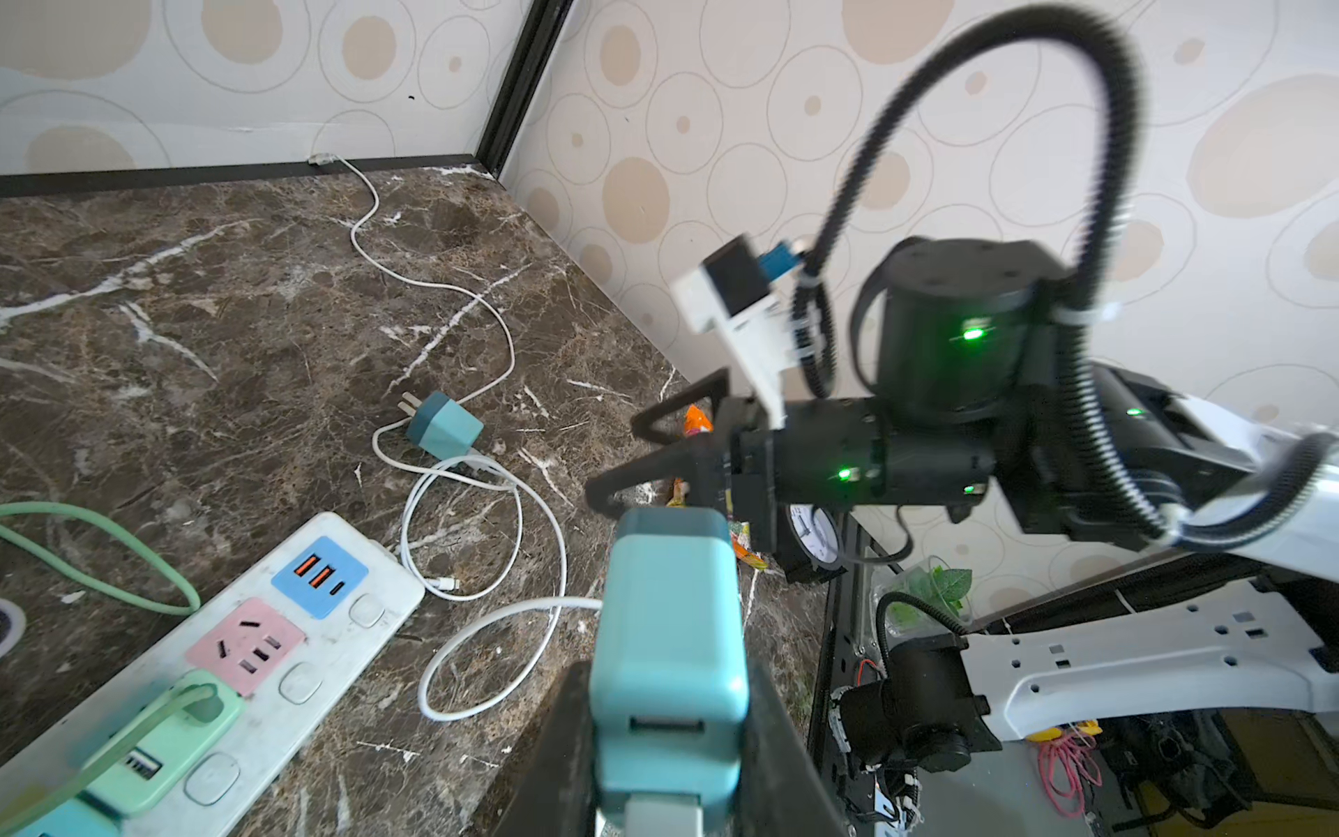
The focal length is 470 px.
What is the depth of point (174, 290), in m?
0.328
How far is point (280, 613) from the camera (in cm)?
24.8
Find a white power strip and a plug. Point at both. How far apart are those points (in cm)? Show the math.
White power strip: pixel (379, 597), depth ≈ 27.7 cm
Plug: pixel (443, 428), depth ≈ 35.1 cm
Gap in the image plane ≈ 9.2 cm
Depth gap = 35.1 - 27.7 = 7.4 cm
Straight-line distance = √(gap in the image plane² + depth gap²) = √(9.2² + 7.4²) = 11.8 cm
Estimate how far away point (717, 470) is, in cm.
21.8
